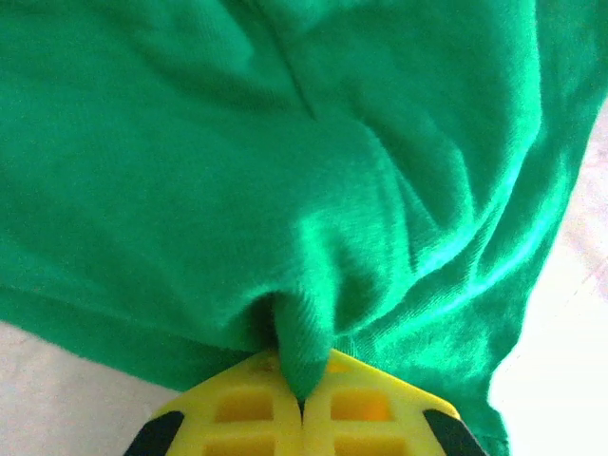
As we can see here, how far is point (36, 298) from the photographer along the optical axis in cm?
8.6

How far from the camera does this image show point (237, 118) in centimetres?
9.5

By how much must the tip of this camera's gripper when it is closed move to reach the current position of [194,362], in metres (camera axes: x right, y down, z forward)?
(-0.027, -0.001, 0.001)

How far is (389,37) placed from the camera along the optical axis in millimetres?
105

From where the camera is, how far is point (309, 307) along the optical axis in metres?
0.072

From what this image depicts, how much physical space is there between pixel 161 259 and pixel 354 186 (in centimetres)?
4.4

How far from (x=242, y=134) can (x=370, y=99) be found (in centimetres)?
3.5

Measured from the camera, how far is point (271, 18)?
103 millimetres

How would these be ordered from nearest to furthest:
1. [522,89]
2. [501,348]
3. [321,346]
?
[321,346]
[522,89]
[501,348]

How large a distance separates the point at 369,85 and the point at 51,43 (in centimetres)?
8.1

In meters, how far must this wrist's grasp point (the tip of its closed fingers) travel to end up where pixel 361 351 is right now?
0.018

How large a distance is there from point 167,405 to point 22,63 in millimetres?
87

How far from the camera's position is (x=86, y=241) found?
0.083 m

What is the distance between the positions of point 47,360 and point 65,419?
1.4 centimetres

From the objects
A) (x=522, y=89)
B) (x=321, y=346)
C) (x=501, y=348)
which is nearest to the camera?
(x=321, y=346)

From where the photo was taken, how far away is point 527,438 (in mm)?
131

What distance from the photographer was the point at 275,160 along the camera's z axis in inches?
3.27

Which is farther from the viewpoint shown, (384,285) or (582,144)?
(582,144)

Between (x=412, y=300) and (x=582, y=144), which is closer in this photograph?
(x=412, y=300)

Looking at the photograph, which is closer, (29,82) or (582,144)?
(29,82)

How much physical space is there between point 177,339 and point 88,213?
0.036 metres

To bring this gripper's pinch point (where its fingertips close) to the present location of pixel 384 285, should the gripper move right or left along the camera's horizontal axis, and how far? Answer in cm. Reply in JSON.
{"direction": "right", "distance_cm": 1.8}

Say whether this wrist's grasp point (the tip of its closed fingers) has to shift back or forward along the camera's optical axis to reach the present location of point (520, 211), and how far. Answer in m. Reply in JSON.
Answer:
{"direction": "forward", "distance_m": 0.032}

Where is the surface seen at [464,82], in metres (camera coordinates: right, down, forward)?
(0.045, -0.040, 0.101)

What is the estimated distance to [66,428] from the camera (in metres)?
0.085

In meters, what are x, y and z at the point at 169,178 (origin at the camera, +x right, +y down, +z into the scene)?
(-0.029, -0.011, 0.083)

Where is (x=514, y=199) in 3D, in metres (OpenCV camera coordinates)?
(0.073, -0.010, 0.125)
